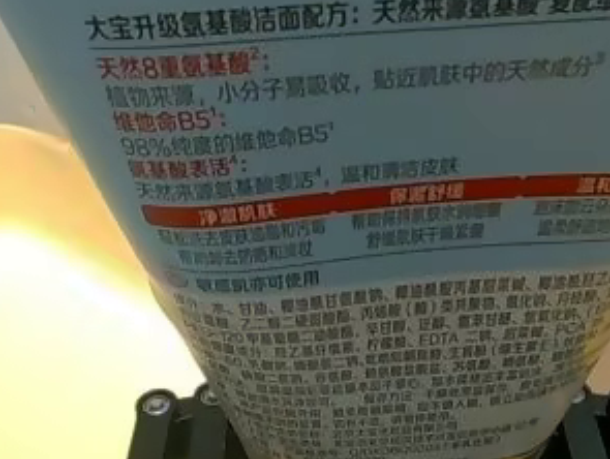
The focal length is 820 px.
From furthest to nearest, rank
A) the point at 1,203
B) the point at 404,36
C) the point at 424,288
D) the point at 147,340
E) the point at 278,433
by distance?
the point at 1,203 > the point at 147,340 > the point at 278,433 > the point at 424,288 > the point at 404,36

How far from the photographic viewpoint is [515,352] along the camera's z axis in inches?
3.79

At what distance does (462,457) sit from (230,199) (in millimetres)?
61

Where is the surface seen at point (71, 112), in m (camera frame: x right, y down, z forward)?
(-0.020, -0.010, 0.071)

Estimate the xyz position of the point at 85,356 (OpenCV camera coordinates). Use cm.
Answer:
(-12.0, 7.0, 45.9)

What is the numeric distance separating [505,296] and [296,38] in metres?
0.040

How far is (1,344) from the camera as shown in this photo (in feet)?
1.501

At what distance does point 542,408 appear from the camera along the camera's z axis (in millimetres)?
108

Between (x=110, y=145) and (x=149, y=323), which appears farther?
(x=149, y=323)

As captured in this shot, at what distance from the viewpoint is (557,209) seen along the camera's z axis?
7.8 centimetres

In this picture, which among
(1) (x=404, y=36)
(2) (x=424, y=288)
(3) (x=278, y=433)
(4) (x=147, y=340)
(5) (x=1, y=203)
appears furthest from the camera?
(5) (x=1, y=203)

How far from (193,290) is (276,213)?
0.053ft

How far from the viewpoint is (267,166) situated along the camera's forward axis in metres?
0.073

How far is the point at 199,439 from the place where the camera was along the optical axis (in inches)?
5.76

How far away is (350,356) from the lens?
96 millimetres

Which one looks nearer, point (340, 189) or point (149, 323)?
point (340, 189)

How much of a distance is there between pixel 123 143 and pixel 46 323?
0.426 meters

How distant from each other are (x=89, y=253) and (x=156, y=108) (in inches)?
17.42

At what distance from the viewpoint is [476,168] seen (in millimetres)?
73

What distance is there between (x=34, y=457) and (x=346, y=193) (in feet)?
1.234

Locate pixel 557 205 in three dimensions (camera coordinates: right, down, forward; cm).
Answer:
(2.4, -0.2, 7.7)

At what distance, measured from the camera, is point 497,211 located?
0.077 meters

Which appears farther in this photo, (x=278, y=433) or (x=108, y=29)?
(x=278, y=433)
